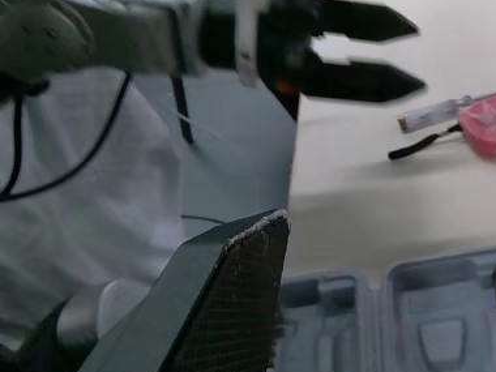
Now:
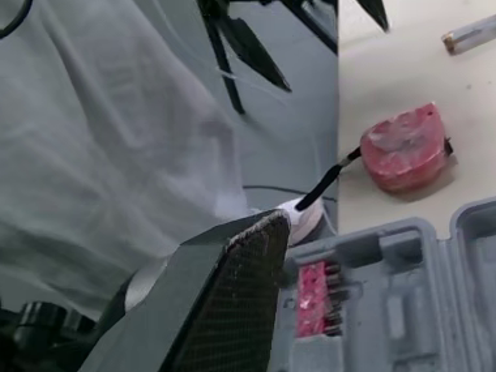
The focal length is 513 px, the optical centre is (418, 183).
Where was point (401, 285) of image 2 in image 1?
[333, 327]
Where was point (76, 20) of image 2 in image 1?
hidden
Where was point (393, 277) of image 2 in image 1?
[326, 319]
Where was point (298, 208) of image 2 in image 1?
hidden
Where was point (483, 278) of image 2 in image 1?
[406, 327]
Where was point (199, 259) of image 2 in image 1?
on the gripper
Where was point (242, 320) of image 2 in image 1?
on the gripper
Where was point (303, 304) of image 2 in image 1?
hidden
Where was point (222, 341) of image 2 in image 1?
on the gripper
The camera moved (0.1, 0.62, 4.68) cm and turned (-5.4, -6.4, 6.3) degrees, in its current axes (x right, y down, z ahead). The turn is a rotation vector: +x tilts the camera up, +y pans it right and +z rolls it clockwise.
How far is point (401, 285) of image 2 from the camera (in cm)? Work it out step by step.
Same point in image 1: (333, 327)
Lens distortion: small
Without the rotation = (333, 327) rotated by (5.4, 6.4, -6.3) degrees = (405, 280)
Parallax in y = 280 − 285 = -5 px, too small to triangulate
Depth by eye ≈ 29.2 cm
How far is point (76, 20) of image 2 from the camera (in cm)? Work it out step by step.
Same point in image 1: hidden, so can't triangulate
Depth by eye ≈ 66.3 cm
